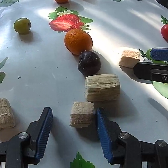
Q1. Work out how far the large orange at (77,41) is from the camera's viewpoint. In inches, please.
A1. Approx. 5.7 inches.

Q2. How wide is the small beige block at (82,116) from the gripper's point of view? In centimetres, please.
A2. Approx. 2.1 centimetres.

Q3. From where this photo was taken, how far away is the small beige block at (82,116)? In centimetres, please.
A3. Approx. 10.7 centimetres.

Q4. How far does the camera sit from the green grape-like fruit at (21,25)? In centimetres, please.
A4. Approx. 17.3 centimetres.

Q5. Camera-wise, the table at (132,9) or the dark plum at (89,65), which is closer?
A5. The dark plum.

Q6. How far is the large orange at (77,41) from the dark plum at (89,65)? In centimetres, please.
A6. Approx. 3.2 centimetres.

